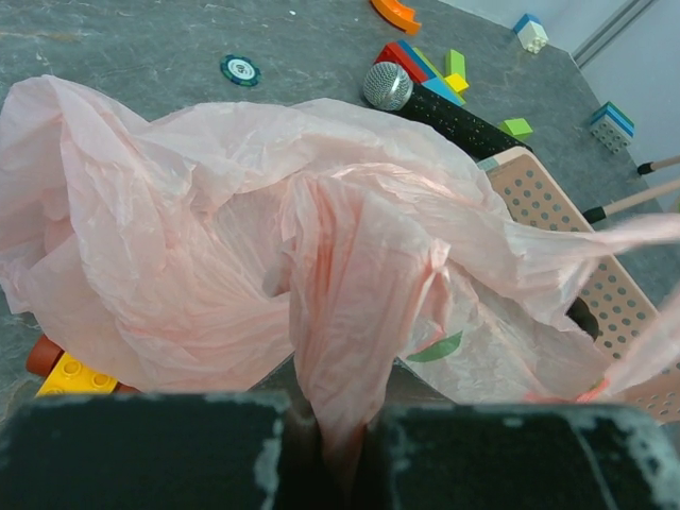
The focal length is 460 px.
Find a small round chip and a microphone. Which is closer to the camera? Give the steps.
Small round chip: pixel (241, 71), depth: about 45.0 cm
Microphone: pixel (397, 96), depth: about 49.7 cm
Depths: 45.0 < 49.7
Closer: small round chip
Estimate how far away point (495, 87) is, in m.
0.694
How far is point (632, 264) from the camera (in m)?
0.638
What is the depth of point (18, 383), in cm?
25.4
